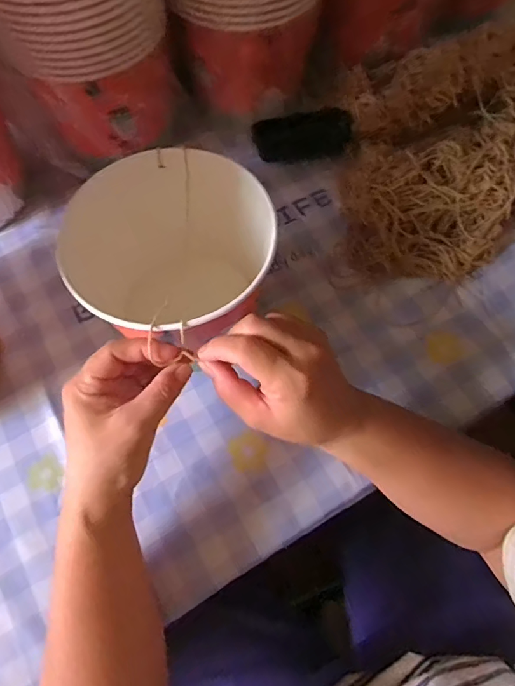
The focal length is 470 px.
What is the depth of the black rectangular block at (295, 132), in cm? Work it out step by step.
Endpoints: (253, 143), (352, 126)
True size ≈ 11.8 cm
Size in pixels = √((352 - 253)² + (143 - 126)²) = 100 px
Depth = focal length × true size / size in pixels = 470 × 11.8 / 100 = 55.5 cm
